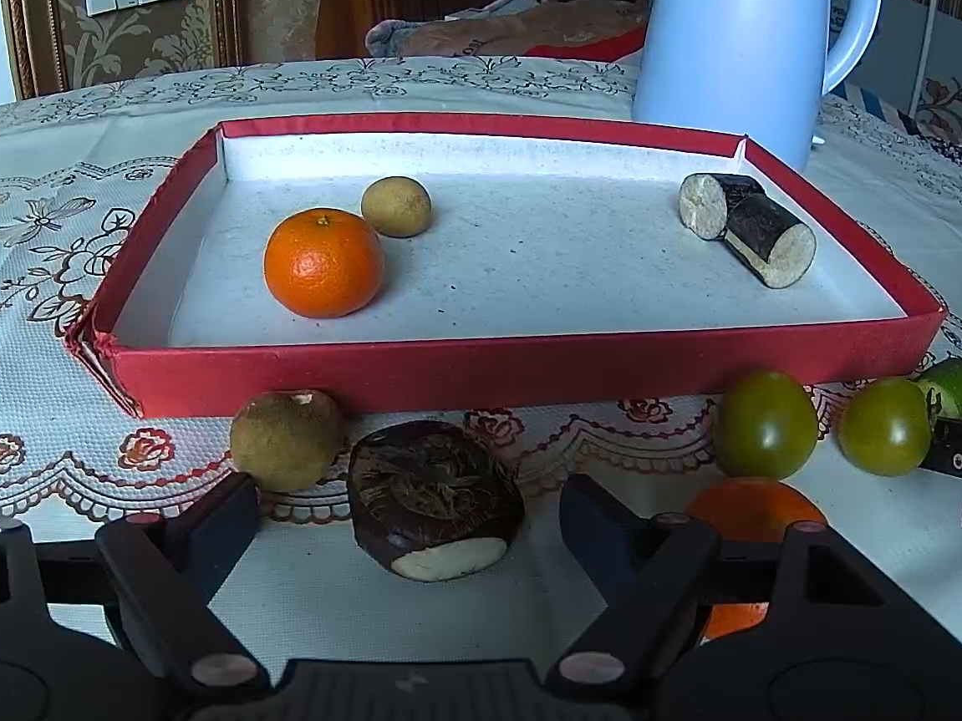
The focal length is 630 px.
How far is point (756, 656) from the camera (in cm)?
5.7
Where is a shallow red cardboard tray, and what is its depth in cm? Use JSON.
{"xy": [525, 366], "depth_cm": 18.3}
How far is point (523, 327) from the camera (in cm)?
22.9
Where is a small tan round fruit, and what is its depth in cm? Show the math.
Position in the image: (397, 207)
Opposite edges: (360, 207), (432, 207)
Size in pixels = 432 − 360 = 72 px
Actual size ≈ 3.1 cm
Distance = focal length × actual size ÷ size in pixels = 630 × 3.1 ÷ 72 = 27.1 cm
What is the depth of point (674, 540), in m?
0.089
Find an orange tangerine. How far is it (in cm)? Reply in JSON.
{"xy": [324, 263], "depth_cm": 21.2}
